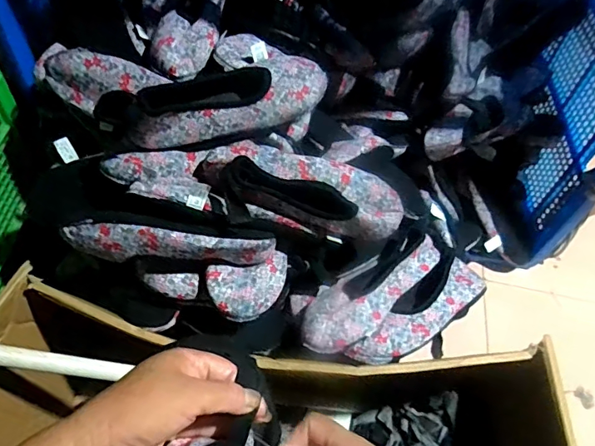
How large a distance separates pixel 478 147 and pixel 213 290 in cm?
53.0

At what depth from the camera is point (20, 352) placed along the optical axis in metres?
0.592

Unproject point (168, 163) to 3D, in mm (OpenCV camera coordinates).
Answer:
(-165, -76, 608)

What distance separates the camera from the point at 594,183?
2.829ft

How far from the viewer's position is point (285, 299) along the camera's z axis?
711 mm

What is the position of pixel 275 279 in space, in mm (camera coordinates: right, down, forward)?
(-30, 74, 629)

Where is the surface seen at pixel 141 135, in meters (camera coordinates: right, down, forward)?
(-0.195, -0.109, 0.589)

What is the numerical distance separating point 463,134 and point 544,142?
13.45 inches

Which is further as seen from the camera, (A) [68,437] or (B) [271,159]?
(B) [271,159]

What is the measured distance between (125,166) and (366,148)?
0.319 metres

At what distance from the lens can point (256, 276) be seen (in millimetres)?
615

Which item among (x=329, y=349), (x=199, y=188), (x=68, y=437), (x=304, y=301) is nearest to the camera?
(x=68, y=437)

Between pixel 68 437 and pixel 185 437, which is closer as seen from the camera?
pixel 68 437

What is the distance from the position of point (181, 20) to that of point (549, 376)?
690 millimetres

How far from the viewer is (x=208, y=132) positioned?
0.605 m

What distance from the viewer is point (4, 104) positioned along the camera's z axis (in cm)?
76.2

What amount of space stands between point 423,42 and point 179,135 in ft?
1.849

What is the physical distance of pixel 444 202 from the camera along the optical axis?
3.178 ft

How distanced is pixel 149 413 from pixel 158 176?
354 mm

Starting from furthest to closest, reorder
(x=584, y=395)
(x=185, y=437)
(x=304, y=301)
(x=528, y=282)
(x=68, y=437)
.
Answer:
(x=528, y=282) > (x=584, y=395) > (x=304, y=301) > (x=185, y=437) > (x=68, y=437)

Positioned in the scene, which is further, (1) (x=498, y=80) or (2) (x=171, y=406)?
(1) (x=498, y=80)

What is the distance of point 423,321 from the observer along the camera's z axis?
26.47 inches

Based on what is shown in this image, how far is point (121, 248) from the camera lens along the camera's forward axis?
0.566 m
